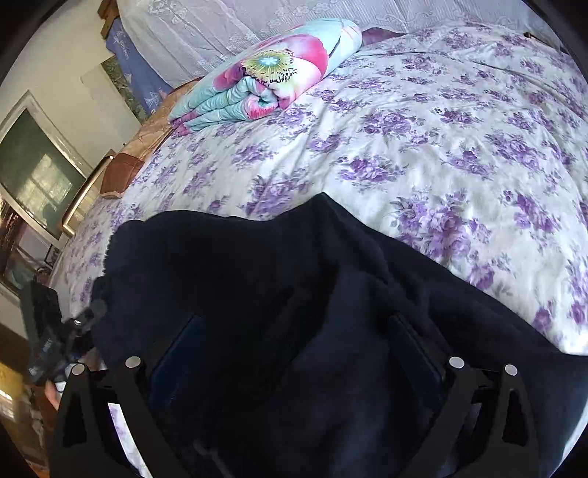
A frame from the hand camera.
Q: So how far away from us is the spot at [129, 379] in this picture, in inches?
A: roughly 2.0 in
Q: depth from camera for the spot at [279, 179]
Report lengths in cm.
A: roughly 22.9 cm
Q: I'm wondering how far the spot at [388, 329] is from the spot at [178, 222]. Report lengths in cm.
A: roughly 19.6 cm
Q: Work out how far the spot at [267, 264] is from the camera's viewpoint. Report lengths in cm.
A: roughly 15.8 cm
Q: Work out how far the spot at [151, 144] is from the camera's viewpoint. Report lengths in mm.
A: roughly 508 mm
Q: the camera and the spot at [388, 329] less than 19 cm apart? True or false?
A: true
